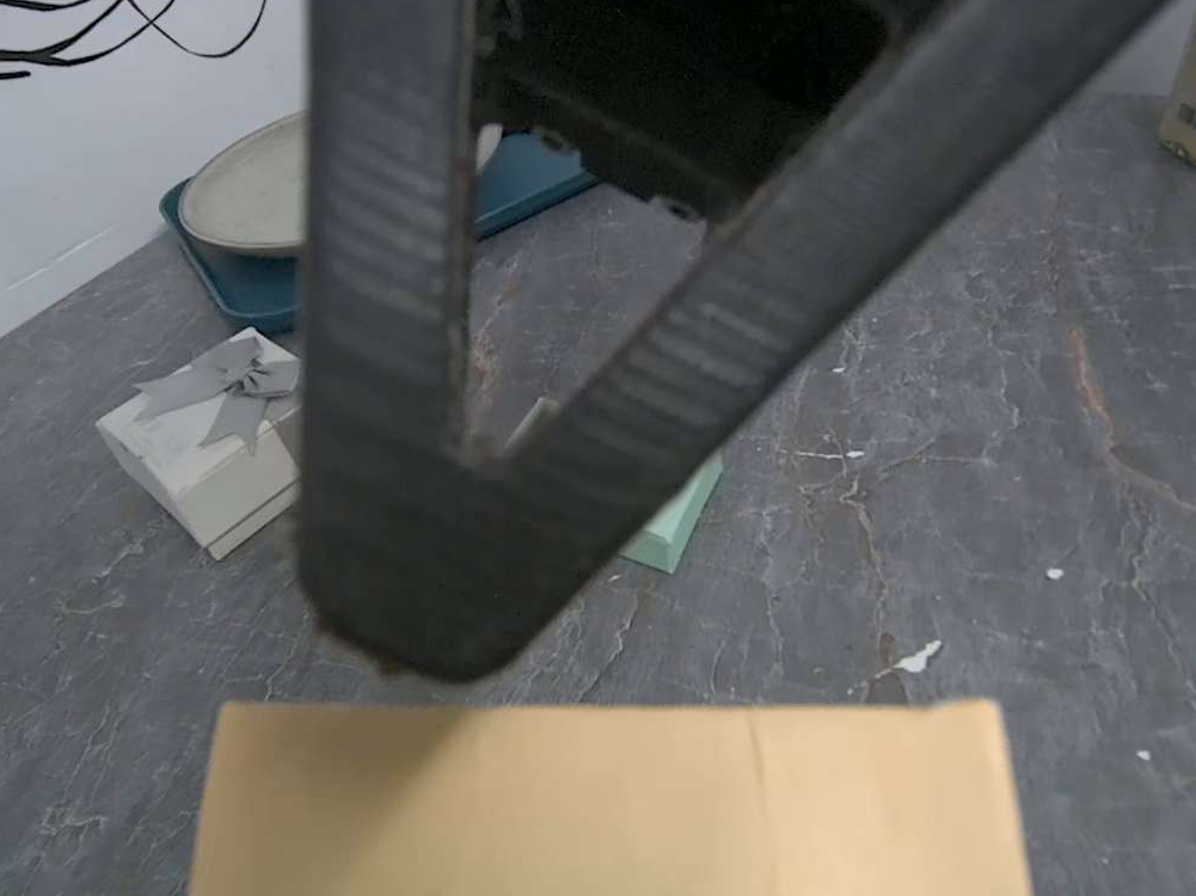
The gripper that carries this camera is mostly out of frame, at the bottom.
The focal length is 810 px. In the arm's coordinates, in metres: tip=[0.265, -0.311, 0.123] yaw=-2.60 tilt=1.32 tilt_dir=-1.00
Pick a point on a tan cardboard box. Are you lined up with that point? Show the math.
Tan cardboard box: pixel (589, 860)
Where the gripper would land if lowered straight down: (611, 894)
Error right in the picture ≈ 0.002 m
Error up in the picture ≈ -0.007 m (as if seen from straight overhead; perspective puts the point's pixel above the landing spot)
Picture right, in the arm's axes = (cos(yaw), sin(yaw)) = (cos(-2.60), sin(-2.60)) = (-0.857, -0.516)
Picture up, in the arm's axes = (-sin(yaw), cos(yaw)) = (0.516, -0.857)
Move = error right * picture right + error up * picture up = 0.002 * (-0.857, -0.516) + (-0.007) * (0.516, -0.857) = (-0.005, 0.005) m
New position = tip + move = (0.265, -0.311) + (-0.005, 0.005) = (0.260, -0.306) m
Length of the move = sqrt((-0.005)^2 + 0.005^2) = 0.007 m
Lined up (within 0.02 m)? 0.007 < 0.02, so yes
